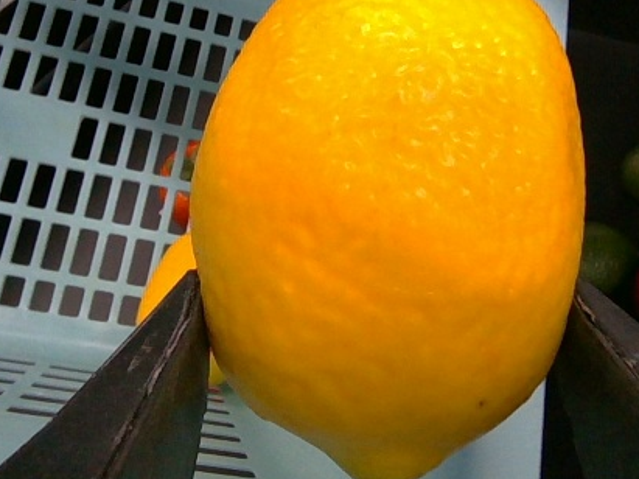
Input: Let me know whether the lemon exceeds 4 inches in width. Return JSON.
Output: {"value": false}
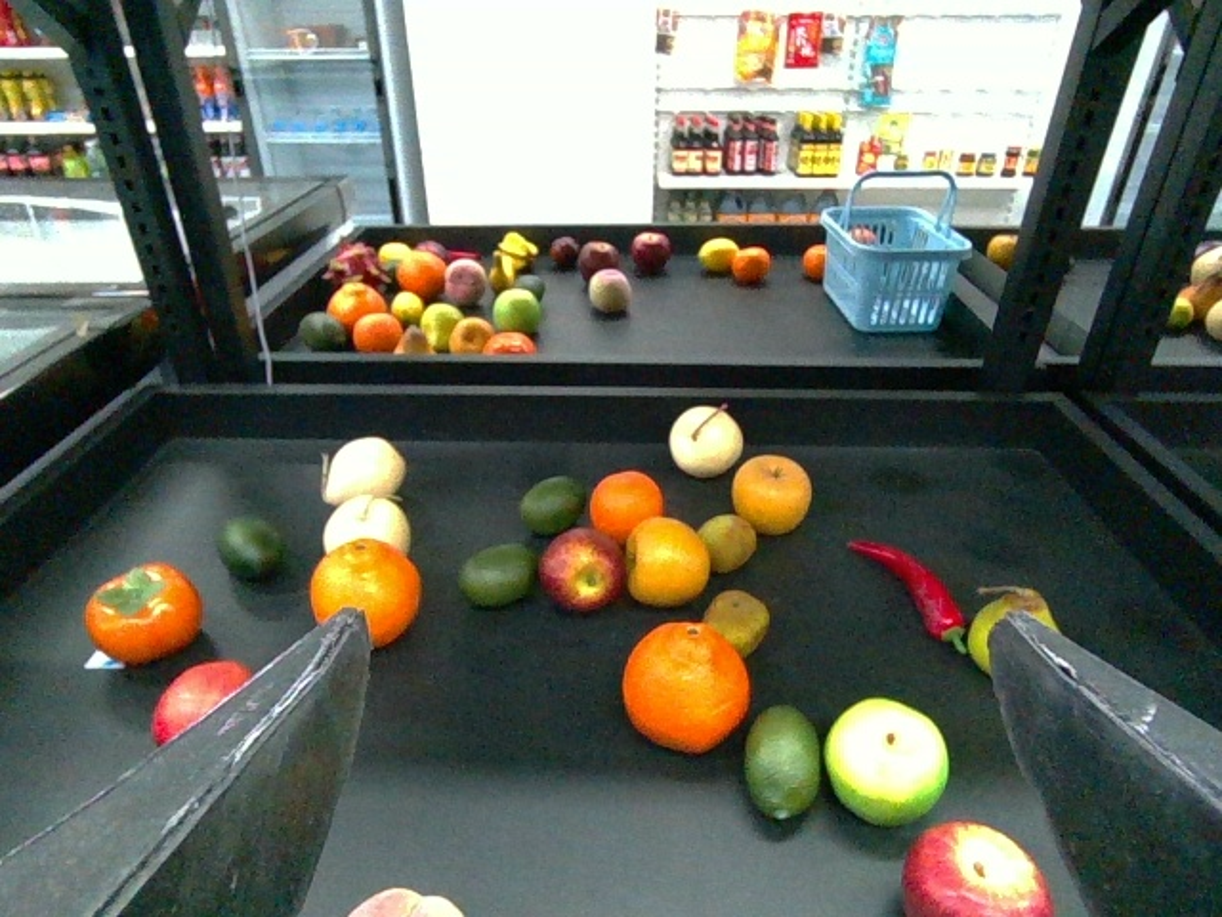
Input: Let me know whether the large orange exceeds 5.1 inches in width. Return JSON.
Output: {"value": false}
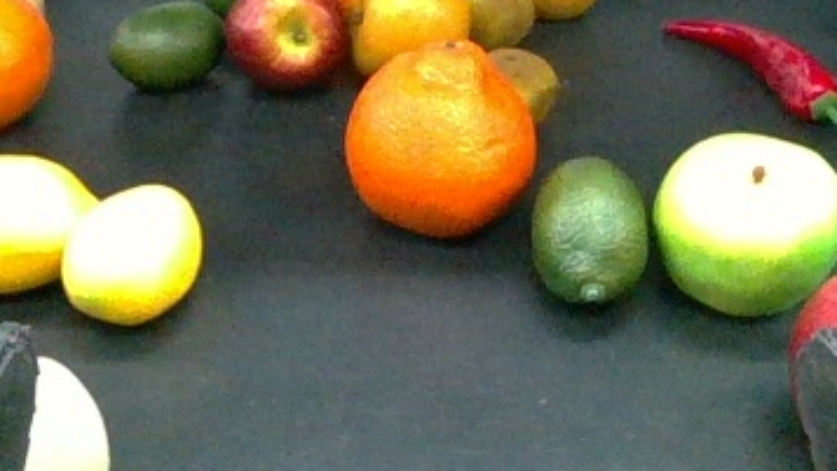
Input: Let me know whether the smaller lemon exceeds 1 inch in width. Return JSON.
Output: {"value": true}
